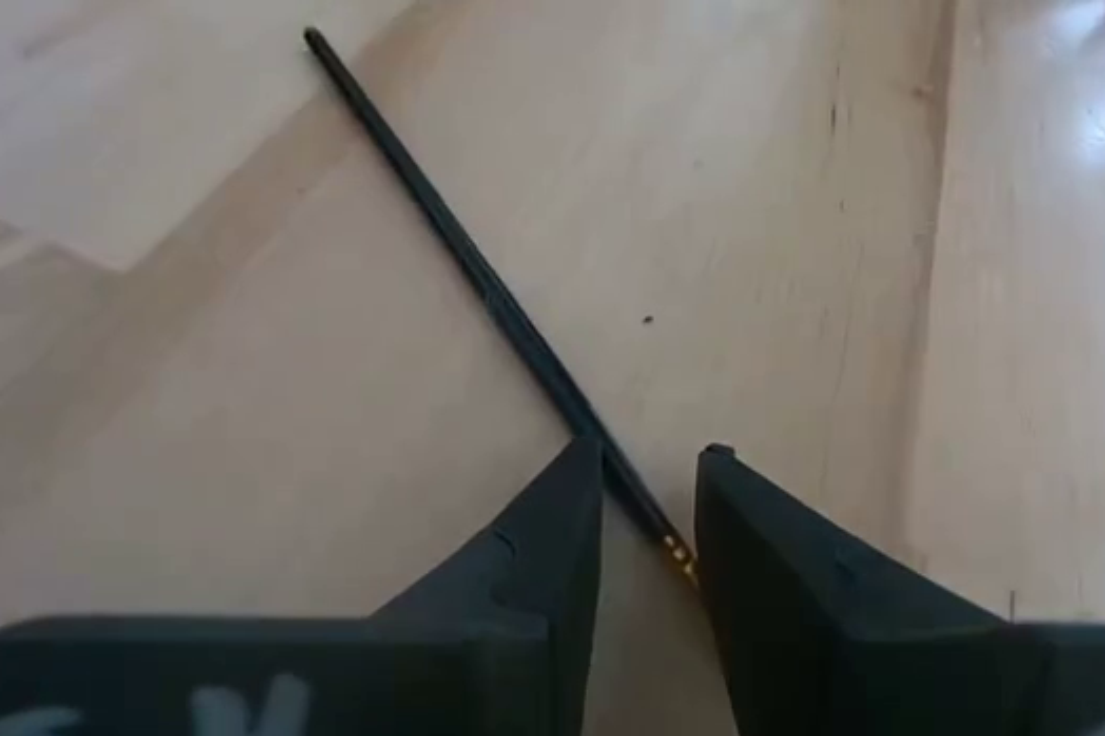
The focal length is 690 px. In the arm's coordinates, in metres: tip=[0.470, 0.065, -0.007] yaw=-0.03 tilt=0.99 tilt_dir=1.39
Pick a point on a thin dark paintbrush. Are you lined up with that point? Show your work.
Thin dark paintbrush: pixel (475, 277)
Spot straight below the gripper: (657, 499)
Gap right in the picture ~ -0.033 m
Gap up in the picture ~ 0.038 m
Picture right, in the arm's axes = (cos(yaw), sin(yaw)) = (cos(-0.03), sin(-0.03)) = (1.000, -0.030)
Picture up, in the arm's axes = (-sin(yaw), cos(yaw)) = (0.030, 1.000)
Move = gap right * picture right + gap up * picture up = -0.033 * (1.000, -0.030) + 0.038 * (0.030, 1.000) = (-0.032, 0.039) m
New position = tip + move = (0.470, 0.065) + (-0.032, 0.039) = (0.438, 0.104) m
Length of the move = sqrt((-0.032)**2 + 0.039**2) = 0.050 m
Lined up (within 0.02 m)? 0.050 >= 0.02, so no
